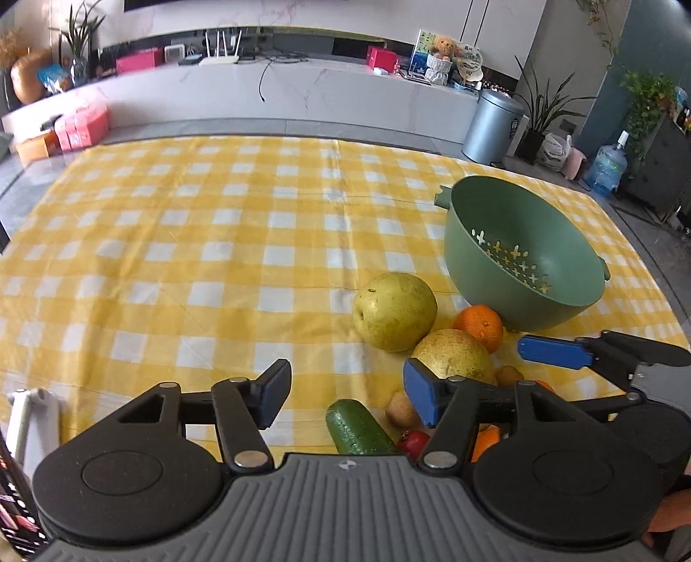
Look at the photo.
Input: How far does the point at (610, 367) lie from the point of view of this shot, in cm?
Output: 14.3 centimetres
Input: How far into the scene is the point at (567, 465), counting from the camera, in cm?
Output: 4.9 centimetres
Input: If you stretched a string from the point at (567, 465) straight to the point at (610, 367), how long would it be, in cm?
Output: 14.8 centimetres
